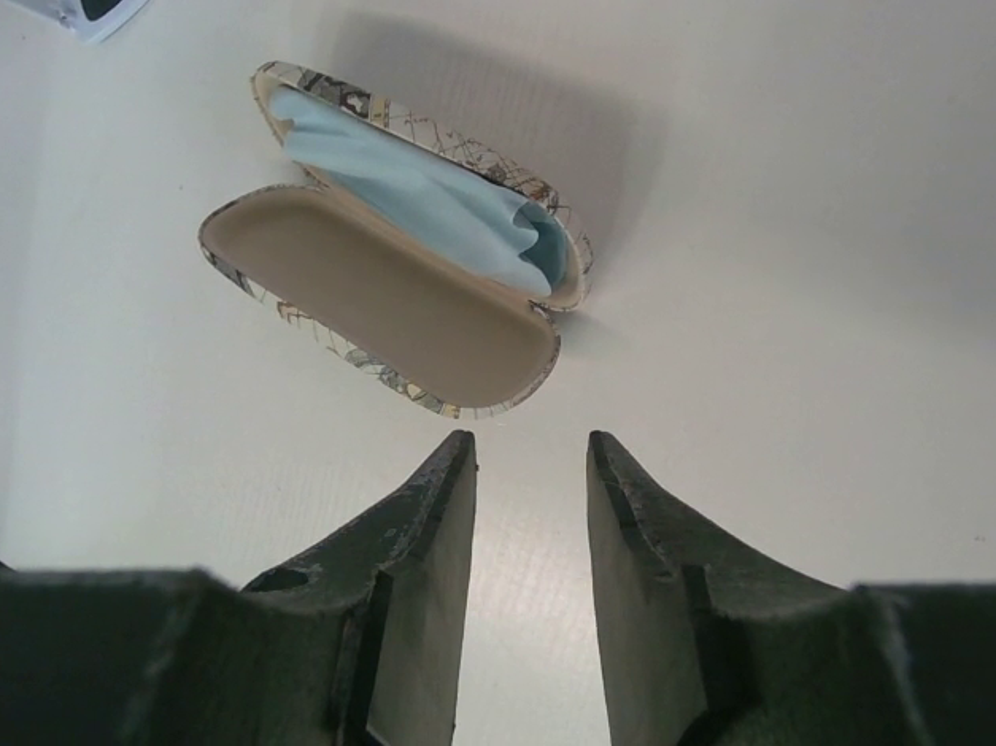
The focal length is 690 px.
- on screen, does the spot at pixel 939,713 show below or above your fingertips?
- Below
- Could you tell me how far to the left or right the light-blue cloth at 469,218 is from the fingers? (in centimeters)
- Left by 2.1 cm
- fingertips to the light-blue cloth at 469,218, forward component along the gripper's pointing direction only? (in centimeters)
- Roughly 10.8 cm
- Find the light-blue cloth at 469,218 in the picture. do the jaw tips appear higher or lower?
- Lower
